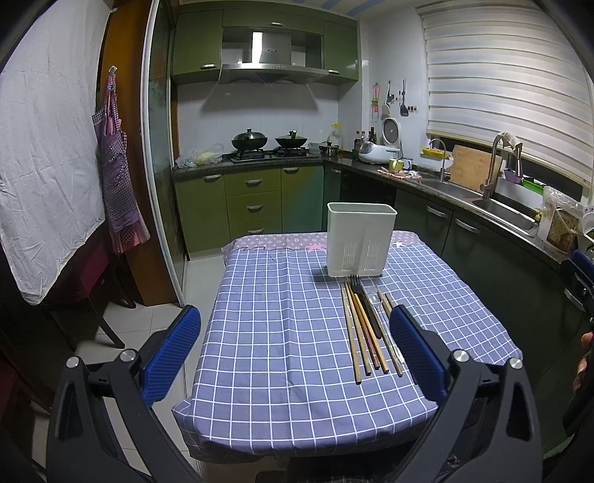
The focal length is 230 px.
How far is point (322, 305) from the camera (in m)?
0.436
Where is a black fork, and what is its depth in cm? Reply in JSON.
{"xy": [355, 282], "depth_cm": 49.5}
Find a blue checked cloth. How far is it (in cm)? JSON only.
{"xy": [275, 388], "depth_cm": 27.7}
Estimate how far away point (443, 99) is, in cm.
120.7
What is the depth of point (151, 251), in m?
1.226
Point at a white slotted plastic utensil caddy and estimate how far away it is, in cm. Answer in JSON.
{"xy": [359, 229], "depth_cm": 45.9}
